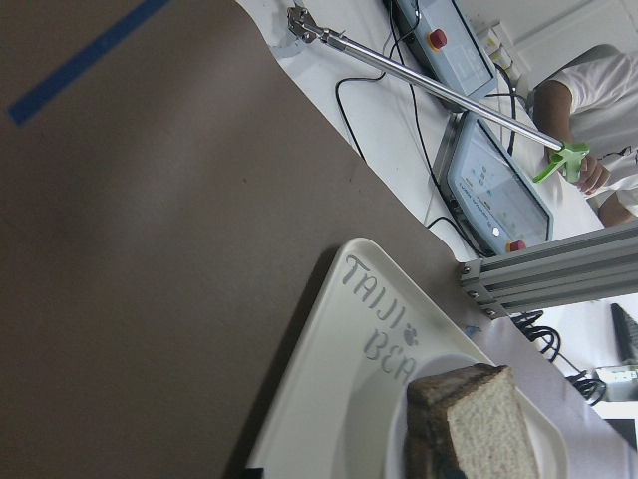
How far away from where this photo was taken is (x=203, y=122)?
1.077ft

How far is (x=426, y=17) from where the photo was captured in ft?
2.663

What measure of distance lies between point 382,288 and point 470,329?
0.131 m

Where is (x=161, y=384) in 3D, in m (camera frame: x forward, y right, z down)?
(0.261, -0.089, 0.080)

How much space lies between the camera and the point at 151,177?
11.42 inches

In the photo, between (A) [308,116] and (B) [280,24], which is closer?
(A) [308,116]

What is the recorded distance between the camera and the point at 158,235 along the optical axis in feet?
0.930

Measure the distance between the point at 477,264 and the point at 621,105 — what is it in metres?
1.058

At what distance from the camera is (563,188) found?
3.624 ft

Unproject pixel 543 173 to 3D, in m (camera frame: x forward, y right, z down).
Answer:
(0.972, 0.470, -0.145)

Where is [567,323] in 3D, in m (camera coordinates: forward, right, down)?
(0.873, 0.468, 0.154)

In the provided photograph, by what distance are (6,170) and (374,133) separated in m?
0.491

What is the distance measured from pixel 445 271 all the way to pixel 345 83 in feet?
1.013

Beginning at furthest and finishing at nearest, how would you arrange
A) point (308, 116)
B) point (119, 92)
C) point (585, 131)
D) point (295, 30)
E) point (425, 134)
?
point (585, 131), point (425, 134), point (295, 30), point (308, 116), point (119, 92)

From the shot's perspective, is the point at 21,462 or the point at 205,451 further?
the point at 205,451

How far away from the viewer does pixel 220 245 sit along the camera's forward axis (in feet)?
1.022

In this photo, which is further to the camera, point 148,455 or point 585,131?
point 585,131

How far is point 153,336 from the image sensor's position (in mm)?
265

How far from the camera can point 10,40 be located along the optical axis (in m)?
0.250

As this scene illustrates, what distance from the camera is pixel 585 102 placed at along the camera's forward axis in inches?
47.60

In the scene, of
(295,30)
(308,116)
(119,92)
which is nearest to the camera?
(119,92)

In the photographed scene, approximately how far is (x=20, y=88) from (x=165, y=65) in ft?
0.311

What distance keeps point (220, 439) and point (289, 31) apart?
48.8 cm
